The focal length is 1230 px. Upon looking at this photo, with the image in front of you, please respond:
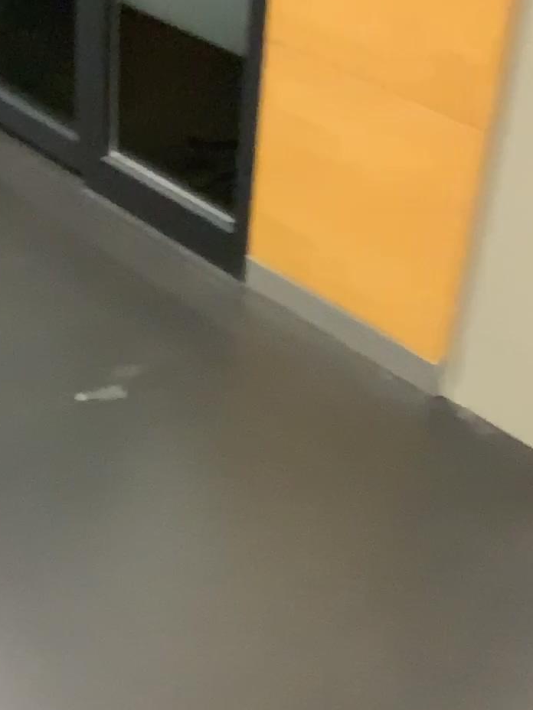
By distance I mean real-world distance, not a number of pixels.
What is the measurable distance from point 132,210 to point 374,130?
853 mm

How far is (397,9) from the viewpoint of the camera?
237cm

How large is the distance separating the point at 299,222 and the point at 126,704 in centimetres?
132

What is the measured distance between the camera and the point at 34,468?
7.31ft

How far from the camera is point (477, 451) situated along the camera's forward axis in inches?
94.5

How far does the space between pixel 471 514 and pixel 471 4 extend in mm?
918

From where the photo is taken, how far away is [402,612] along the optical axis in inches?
78.3

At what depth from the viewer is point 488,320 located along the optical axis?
2446mm

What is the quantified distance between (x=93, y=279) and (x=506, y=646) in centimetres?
138

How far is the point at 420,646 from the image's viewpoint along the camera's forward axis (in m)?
1.92

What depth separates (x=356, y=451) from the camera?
2370 millimetres

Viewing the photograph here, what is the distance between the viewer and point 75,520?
2.11 meters

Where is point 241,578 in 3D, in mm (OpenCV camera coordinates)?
(-41, 371, 2028)

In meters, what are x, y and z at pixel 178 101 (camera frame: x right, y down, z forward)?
(-0.26, -0.76, 3.71)

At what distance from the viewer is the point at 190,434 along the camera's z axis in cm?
237

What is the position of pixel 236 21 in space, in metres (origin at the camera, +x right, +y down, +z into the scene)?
(-0.07, -0.75, 2.81)
